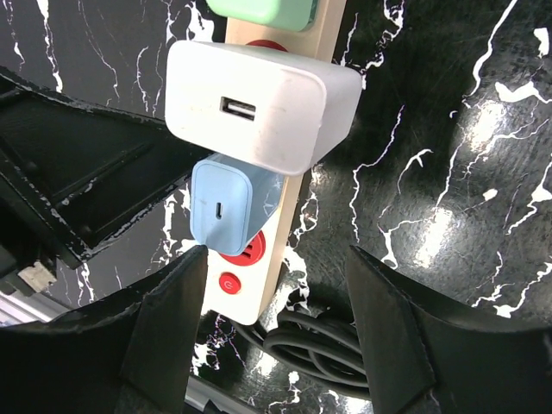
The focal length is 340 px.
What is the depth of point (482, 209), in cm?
17.1
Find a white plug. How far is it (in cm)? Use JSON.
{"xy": [272, 109], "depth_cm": 10.0}
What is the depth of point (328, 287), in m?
0.228
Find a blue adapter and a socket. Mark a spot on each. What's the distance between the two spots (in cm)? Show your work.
Blue adapter: pixel (236, 194), depth: about 13.4 cm
Socket: pixel (242, 306), depth: about 22.4 cm
Offset across the image: about 7.0 cm
Depth offset = 22.4 - 13.4 = 9.0 cm
Distance = sqrt(offset across the image^2 + depth offset^2) = sqrt(7.0^2 + 9.0^2) = 11.4 cm
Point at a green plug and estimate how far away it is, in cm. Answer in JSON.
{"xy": [288, 15], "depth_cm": 11.7}
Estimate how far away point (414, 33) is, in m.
0.153
